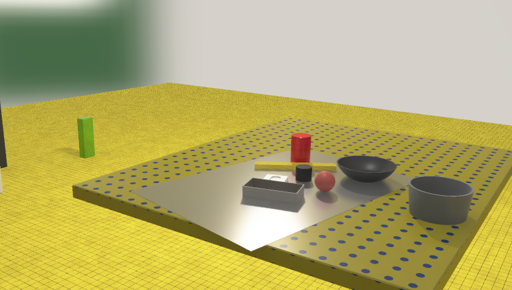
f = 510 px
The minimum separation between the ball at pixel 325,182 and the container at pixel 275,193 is 3.4cm.
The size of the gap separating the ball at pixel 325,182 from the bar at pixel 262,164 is 12.0cm.
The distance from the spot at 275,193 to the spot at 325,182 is 11.5cm.
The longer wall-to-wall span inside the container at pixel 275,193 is 10.8cm.
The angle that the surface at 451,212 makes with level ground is 83°.
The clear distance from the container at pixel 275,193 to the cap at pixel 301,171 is 8.2cm.
